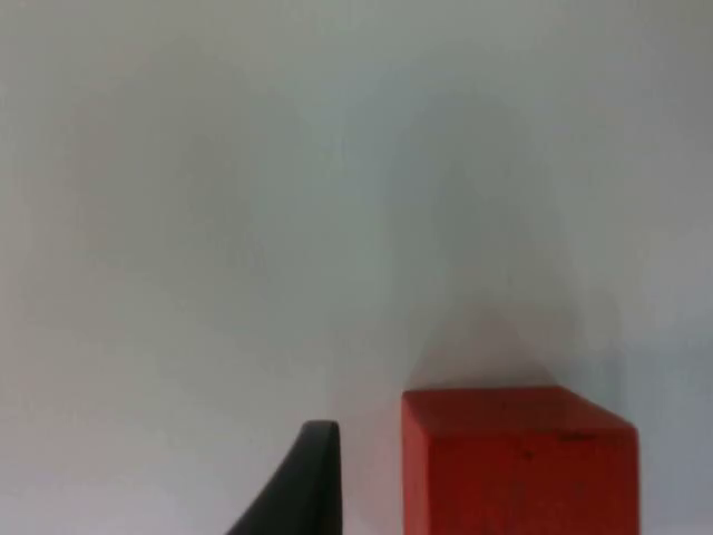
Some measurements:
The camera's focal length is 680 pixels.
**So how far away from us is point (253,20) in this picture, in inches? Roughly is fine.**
8 in.

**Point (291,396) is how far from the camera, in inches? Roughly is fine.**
8 in.

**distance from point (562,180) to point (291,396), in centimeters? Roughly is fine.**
11 cm.

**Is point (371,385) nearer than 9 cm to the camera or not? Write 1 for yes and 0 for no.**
0

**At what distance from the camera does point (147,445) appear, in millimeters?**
202 mm.

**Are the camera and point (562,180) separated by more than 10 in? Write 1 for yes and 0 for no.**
0

